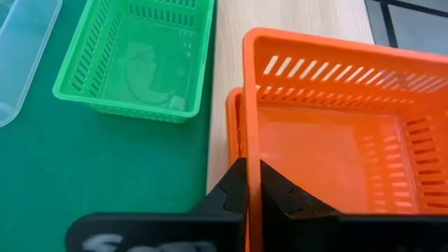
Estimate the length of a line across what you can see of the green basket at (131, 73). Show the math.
Physical size ≈ 11.3 cm
Edges: (70, 44), (205, 63)
Apparent size = √((205 − 70)² + (63 − 44)²) = 136 px
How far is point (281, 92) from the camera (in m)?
0.154
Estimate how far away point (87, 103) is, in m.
0.177
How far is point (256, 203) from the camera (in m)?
0.080
